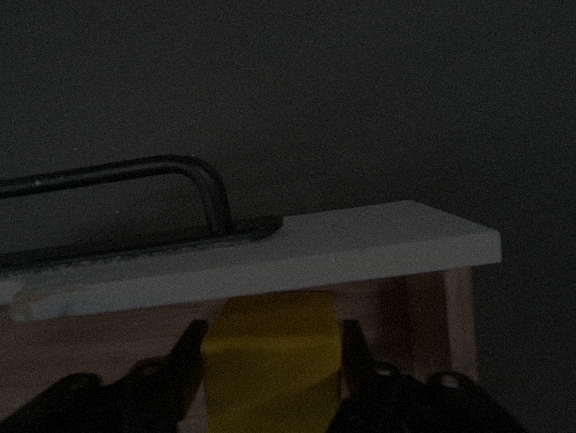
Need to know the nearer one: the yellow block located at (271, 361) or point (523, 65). the yellow block located at (271, 361)
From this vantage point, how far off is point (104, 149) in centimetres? 26.9 cm
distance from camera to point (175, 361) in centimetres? 12.2 cm
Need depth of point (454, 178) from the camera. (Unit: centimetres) 27.1 cm
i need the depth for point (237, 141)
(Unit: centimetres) 26.7 cm
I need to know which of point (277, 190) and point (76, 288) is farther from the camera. point (277, 190)
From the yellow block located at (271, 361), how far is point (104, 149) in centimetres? 22.7 cm
